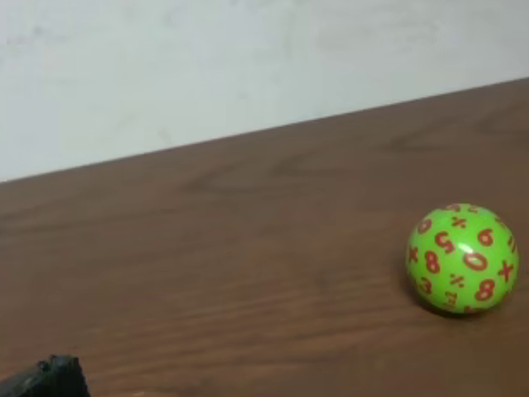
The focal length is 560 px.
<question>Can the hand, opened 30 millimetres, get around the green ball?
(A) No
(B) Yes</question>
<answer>(A) No</answer>
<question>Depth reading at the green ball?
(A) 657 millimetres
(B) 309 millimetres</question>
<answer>(B) 309 millimetres</answer>
